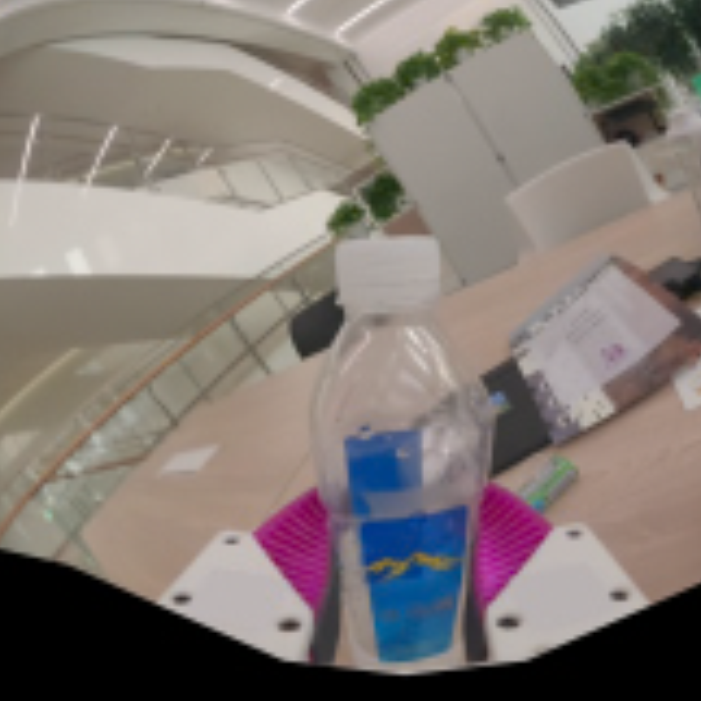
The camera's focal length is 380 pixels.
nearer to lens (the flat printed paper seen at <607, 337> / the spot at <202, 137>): The flat printed paper seen at <607, 337>.
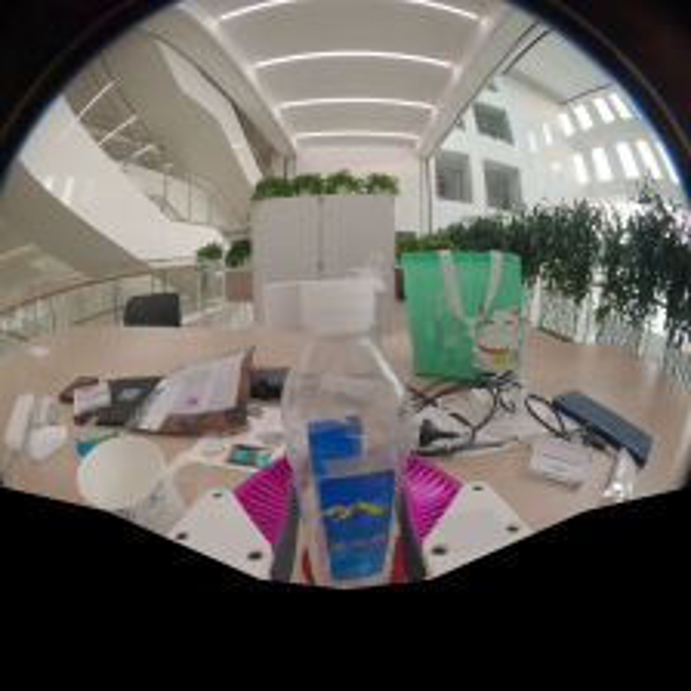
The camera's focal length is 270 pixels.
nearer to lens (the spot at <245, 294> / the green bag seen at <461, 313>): The green bag seen at <461, 313>.
